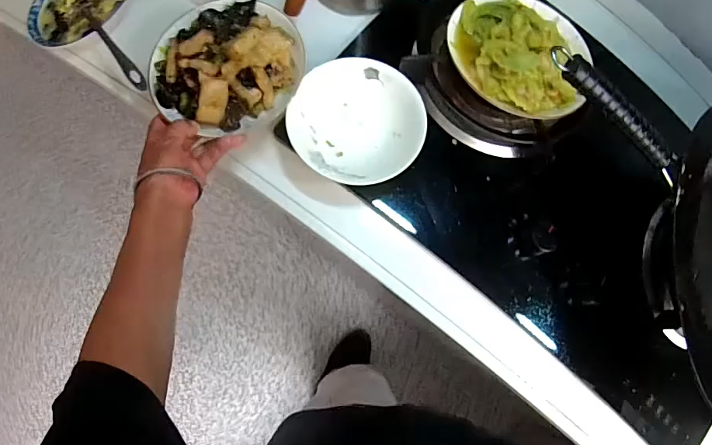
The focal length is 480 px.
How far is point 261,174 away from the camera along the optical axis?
0.570 metres

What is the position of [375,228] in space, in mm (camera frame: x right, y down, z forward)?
(22, 7, 562)

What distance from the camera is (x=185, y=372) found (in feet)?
4.185

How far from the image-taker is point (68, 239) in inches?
51.62

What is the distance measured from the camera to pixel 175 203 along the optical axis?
0.425 meters

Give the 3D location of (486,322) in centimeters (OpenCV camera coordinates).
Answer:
(15.5, 11.3, 54.2)

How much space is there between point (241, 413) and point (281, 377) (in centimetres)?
16.2

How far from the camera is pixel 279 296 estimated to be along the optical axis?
133.5 cm

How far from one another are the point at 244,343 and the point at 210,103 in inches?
38.51

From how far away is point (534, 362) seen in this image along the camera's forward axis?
1.752 ft

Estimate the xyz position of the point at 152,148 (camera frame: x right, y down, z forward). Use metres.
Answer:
(-0.200, -0.080, 0.445)

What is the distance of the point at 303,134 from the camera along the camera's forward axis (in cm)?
53.0

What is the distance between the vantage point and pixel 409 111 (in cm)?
53.3

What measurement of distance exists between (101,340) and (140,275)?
6.7cm

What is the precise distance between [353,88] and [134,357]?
1.256 ft

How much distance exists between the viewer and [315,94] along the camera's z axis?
1.785 feet
